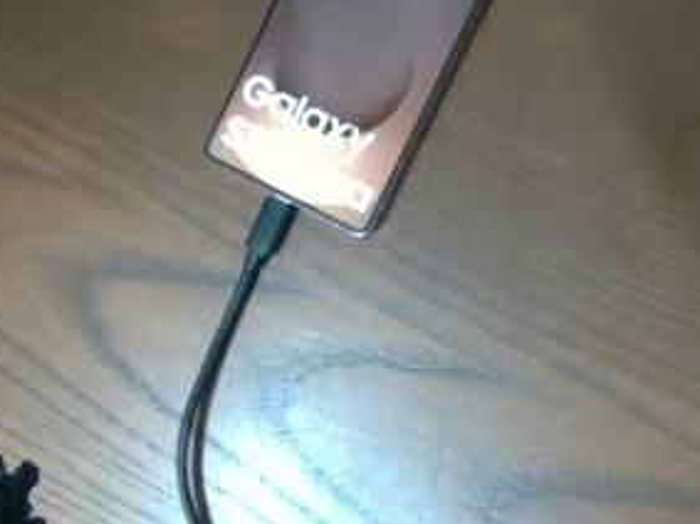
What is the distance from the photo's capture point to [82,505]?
0.347 m

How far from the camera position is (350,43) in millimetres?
316

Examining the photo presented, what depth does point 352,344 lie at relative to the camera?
0.318 meters

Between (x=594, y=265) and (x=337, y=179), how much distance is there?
0.340 ft

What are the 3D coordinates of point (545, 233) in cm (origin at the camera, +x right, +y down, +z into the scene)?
(7.3, -1.1, 29.9)

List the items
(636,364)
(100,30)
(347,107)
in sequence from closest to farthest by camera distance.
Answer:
(636,364)
(347,107)
(100,30)

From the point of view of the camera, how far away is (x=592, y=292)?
11.61 inches

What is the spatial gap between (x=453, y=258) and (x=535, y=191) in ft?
0.131

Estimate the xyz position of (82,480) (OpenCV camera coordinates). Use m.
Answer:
(-0.112, 0.092, 0.347)

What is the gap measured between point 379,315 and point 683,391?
0.376 feet

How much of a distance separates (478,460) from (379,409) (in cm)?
4.2

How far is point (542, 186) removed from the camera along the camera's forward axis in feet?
0.980

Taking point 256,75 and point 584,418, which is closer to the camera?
point 584,418

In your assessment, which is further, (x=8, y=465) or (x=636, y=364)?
(x=8, y=465)

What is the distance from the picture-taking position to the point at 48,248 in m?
0.350

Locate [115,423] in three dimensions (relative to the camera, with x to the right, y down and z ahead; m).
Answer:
(-0.098, 0.067, 0.343)

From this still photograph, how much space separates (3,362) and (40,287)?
0.037m

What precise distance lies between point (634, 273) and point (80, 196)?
0.229 metres

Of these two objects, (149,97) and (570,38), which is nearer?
(570,38)

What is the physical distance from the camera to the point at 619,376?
11.54 inches

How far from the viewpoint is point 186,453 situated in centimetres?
33.5

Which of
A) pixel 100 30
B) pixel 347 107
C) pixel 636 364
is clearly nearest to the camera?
pixel 636 364

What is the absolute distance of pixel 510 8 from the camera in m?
0.301
